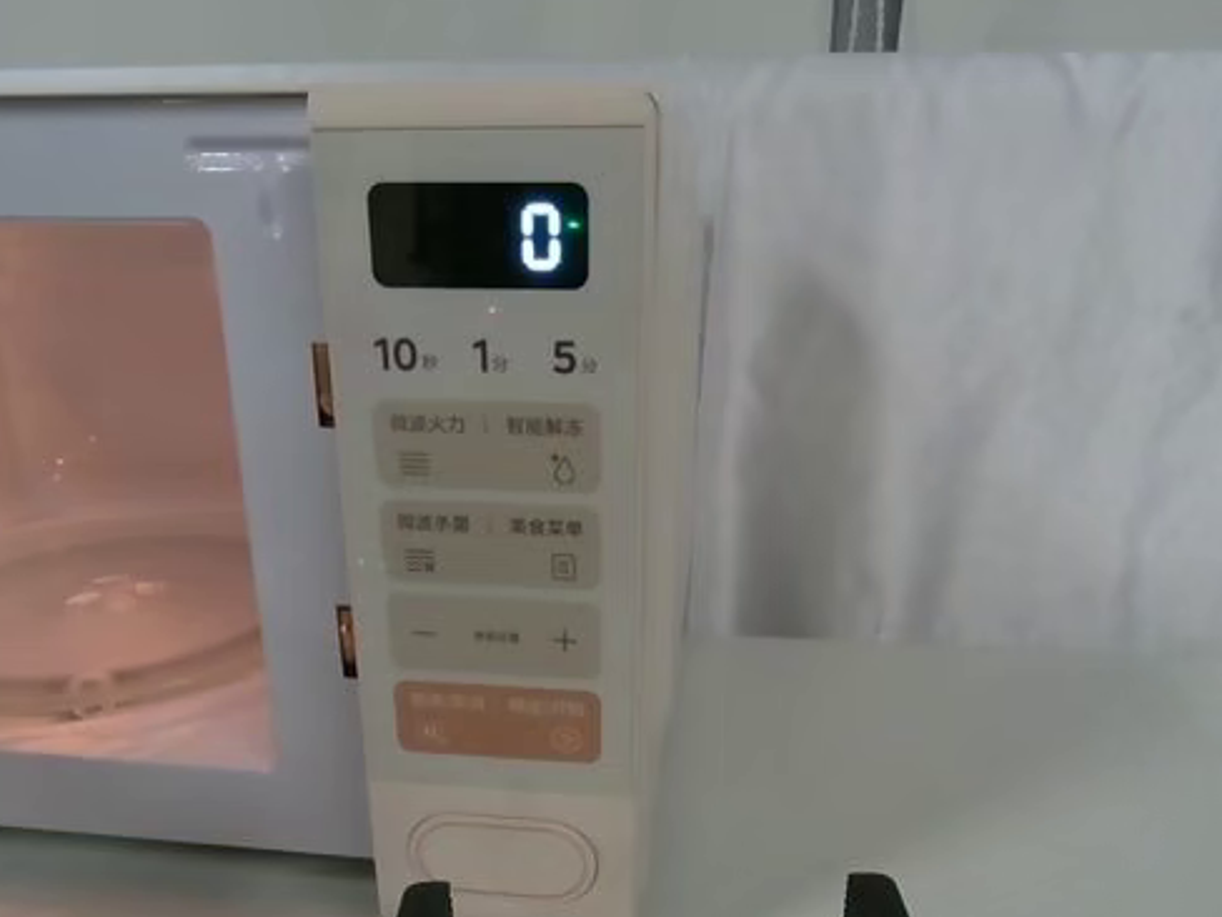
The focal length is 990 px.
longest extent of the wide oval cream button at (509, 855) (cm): 5.7
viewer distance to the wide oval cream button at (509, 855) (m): 0.296
